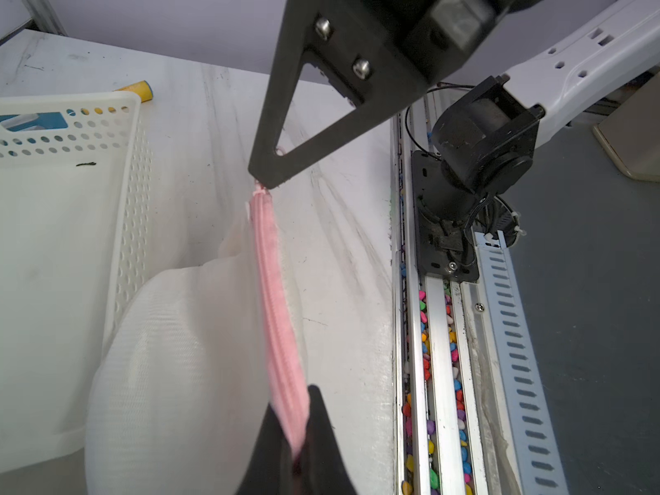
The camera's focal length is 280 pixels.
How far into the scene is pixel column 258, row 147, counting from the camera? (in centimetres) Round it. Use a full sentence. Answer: From where the picture was taken, pixel column 258, row 147 is about 13 centimetres away.
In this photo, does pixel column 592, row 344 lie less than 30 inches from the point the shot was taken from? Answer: yes
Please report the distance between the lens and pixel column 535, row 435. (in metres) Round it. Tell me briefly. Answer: Pixel column 535, row 435 sits 0.29 metres from the camera.
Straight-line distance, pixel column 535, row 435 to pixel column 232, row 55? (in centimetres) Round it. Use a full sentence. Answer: In the real scene, pixel column 535, row 435 and pixel column 232, row 55 are separated by 71 centimetres, point to point.
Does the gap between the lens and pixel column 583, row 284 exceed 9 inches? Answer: yes
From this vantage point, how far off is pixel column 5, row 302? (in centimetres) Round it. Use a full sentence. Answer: Pixel column 5, row 302 appears at a camera distance of 25 centimetres.
